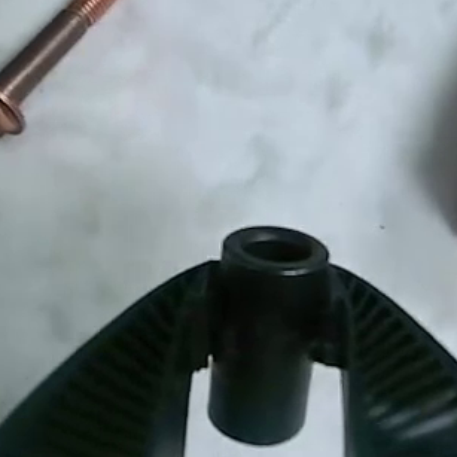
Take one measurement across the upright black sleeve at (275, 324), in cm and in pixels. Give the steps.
True span: about 4.1 cm
Edges: (273, 444), (277, 228)
Span in the image = sqrt((277 - 273)^2 + (444 - 228)^2) = 216 px
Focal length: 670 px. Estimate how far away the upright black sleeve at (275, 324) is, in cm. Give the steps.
Distance = focal length * true span / span in the image = 670 * 4.1 / 216 = 12.7 cm
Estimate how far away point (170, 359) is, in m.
0.103
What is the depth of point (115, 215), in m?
0.186
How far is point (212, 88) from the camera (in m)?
0.209
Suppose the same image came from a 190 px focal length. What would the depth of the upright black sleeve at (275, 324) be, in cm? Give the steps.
Distance = focal length * true span / span in the image = 190 * 4.1 / 216 = 3.6 cm
